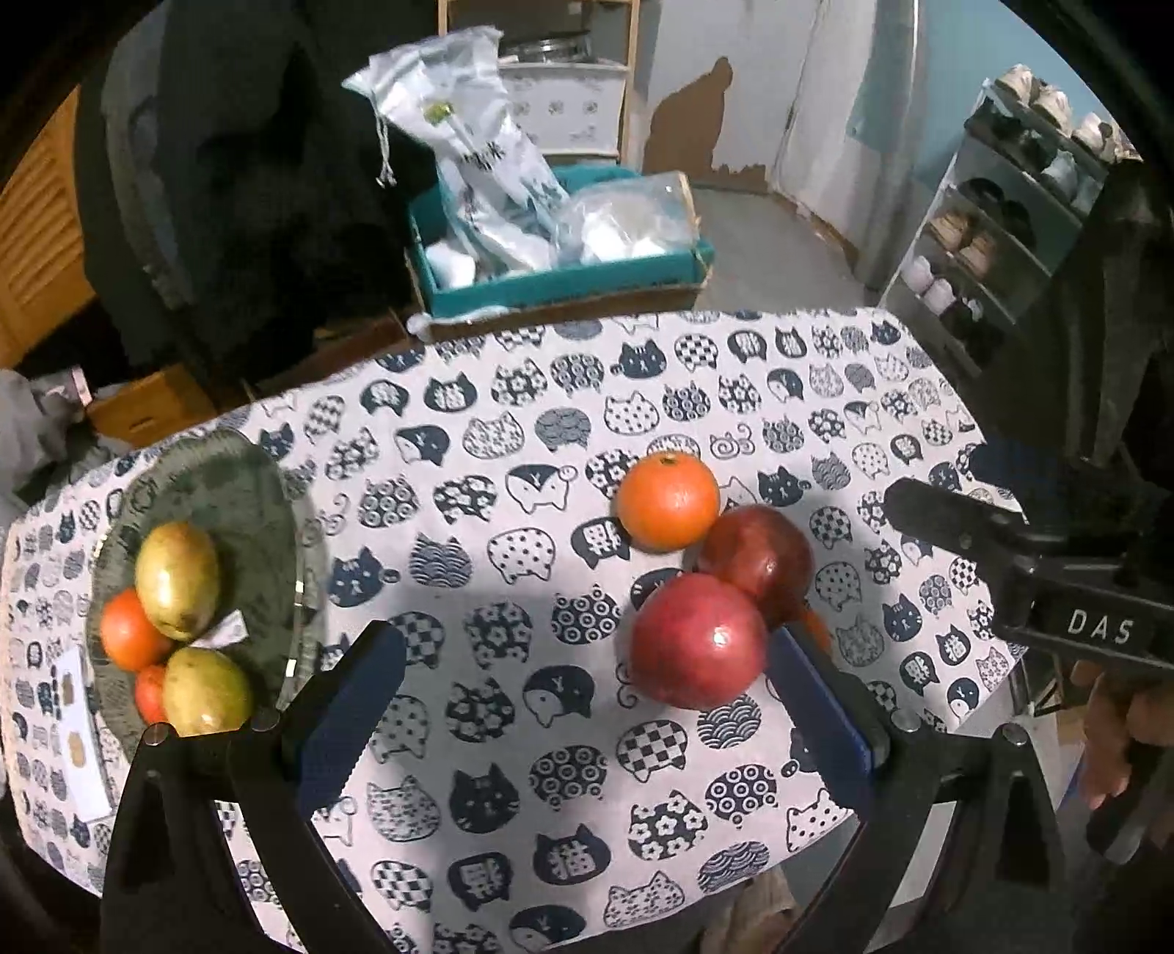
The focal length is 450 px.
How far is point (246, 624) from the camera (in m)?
0.230
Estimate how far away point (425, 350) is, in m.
0.324
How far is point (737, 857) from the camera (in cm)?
17.1
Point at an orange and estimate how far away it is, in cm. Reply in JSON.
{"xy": [666, 501], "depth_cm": 25.0}
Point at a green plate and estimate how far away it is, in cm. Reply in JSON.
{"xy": [218, 481], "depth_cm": 27.3}
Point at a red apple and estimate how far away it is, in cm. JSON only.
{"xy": [698, 637], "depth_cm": 19.3}
